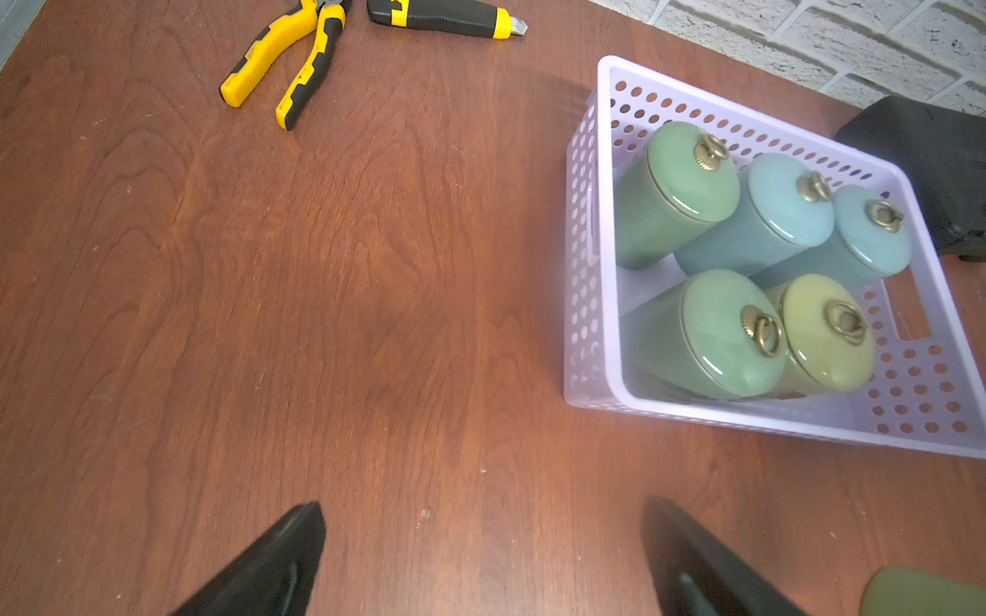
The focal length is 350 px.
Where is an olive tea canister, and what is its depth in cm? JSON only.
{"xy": [827, 328], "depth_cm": 23.0}
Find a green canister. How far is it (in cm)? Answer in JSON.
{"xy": [676, 191], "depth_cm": 24.2}
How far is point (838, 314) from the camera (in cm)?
23.3
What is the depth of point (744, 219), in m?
0.274
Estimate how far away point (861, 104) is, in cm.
55.7
